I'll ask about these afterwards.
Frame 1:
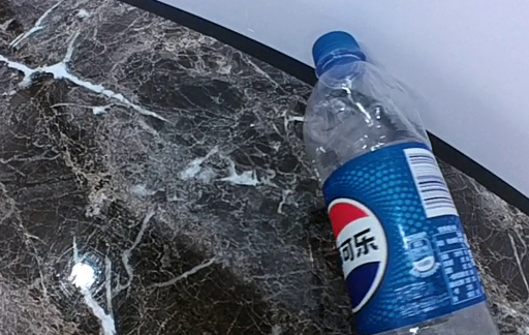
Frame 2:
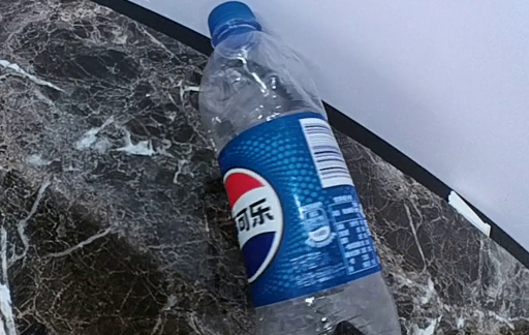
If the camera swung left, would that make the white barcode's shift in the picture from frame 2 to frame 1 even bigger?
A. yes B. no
A.
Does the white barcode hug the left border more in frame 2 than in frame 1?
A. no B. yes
B.
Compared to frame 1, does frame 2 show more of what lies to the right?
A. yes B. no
A.
